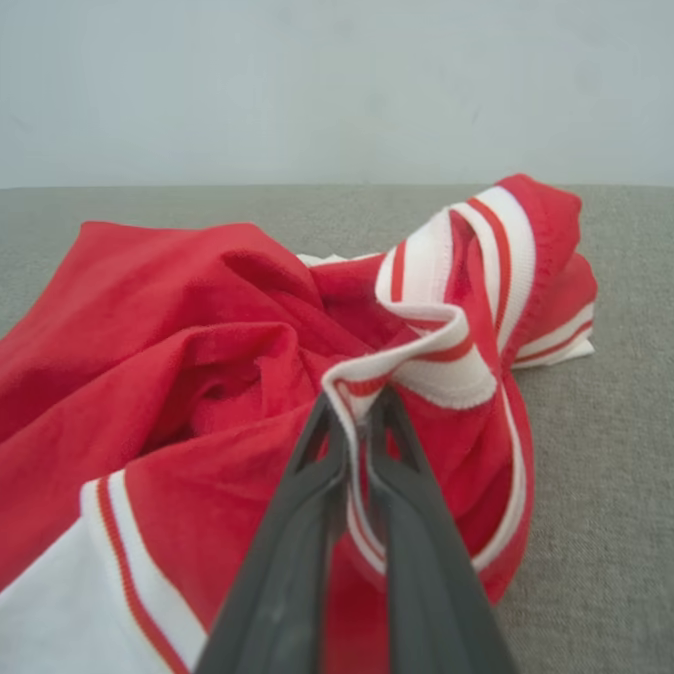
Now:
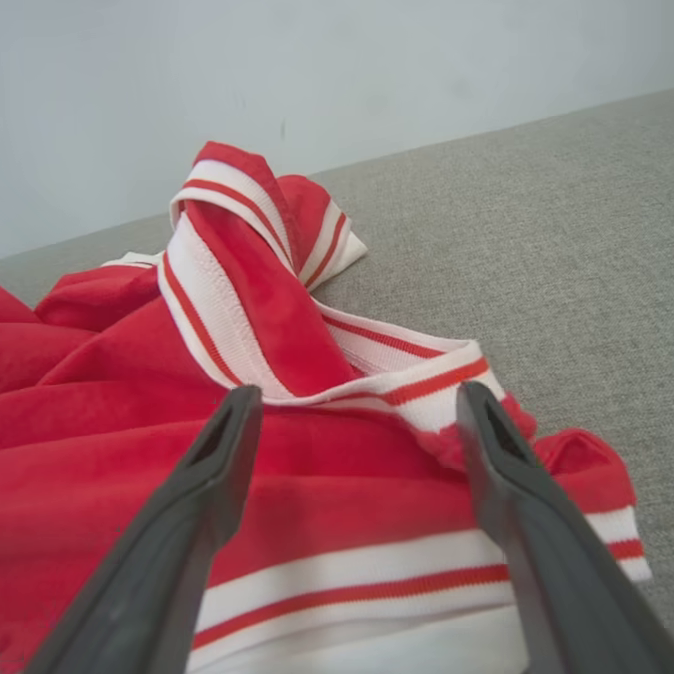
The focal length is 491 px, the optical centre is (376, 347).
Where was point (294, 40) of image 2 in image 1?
[522, 18]
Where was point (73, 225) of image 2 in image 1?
[233, 154]
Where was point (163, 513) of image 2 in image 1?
on the gripper
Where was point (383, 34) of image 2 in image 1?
[626, 34]
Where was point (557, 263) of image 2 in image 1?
out of view
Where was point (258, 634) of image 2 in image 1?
out of view
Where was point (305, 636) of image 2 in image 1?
out of view
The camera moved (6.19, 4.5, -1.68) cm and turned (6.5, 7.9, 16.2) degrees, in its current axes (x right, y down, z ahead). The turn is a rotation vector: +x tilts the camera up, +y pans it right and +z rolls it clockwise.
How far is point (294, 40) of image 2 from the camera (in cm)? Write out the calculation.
In image 1: (522, 18)
Lens distortion: too large to triangulate
Depth by eye ≈ 42.2 cm
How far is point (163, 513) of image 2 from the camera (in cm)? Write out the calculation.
In image 1: it moves with the camera, so can't triangulate
Depth by eye ≈ 7.3 cm
